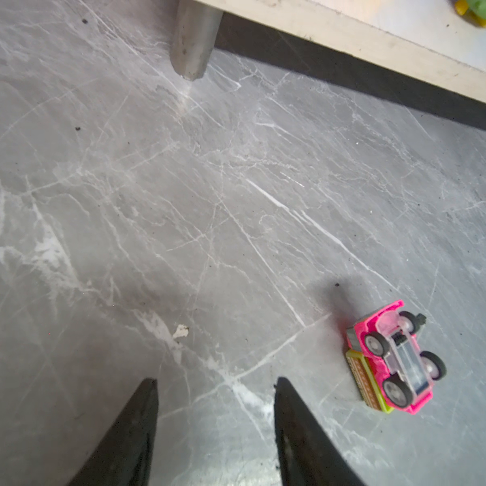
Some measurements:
how far left-right is the pink car relative to the hand Right 9.5 centimeters
camera to the pink car distance pls 13.4 centimeters
